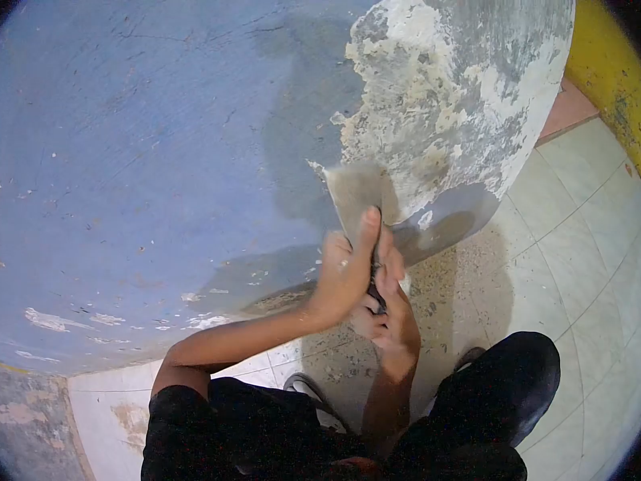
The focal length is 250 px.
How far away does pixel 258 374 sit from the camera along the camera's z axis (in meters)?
0.66

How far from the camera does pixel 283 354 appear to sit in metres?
0.67

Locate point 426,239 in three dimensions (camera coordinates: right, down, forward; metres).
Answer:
(0.227, -0.004, 0.497)

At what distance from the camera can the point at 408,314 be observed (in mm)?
265

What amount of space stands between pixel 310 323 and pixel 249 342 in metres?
0.09

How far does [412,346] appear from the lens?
0.29 m

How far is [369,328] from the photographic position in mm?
284

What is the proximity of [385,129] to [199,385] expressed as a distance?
39.1 centimetres

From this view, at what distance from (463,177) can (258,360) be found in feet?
2.38

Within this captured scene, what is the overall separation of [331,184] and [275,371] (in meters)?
0.63

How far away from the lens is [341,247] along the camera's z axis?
24.6 cm

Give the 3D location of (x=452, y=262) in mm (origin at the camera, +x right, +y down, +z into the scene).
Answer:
(380, 62, 637)

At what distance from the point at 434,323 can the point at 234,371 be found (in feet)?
2.06

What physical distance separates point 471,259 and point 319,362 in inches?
20.81

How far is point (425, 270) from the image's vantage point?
2.139ft

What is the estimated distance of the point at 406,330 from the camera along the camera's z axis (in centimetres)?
26.8

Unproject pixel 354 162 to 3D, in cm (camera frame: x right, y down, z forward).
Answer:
(3.2, -7.3, 22.2)

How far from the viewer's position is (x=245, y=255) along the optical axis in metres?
0.31
